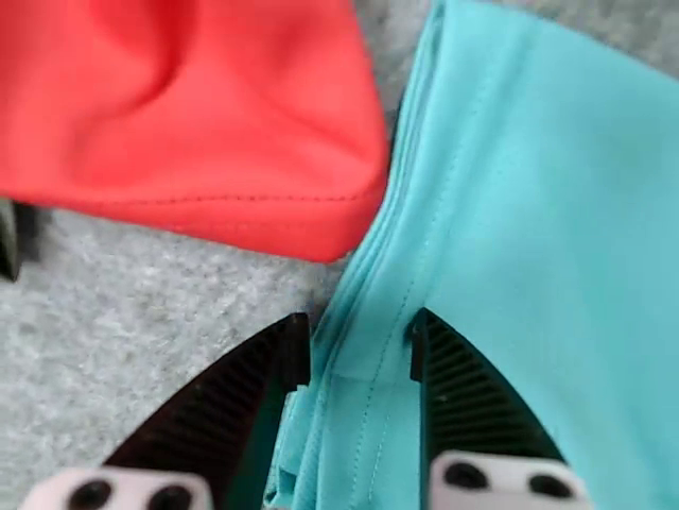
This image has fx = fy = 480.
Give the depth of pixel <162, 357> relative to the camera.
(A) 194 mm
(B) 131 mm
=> (B)
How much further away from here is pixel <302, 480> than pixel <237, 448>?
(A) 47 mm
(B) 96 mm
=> (A)
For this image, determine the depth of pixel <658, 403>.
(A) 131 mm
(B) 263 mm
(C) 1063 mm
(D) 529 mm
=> (A)
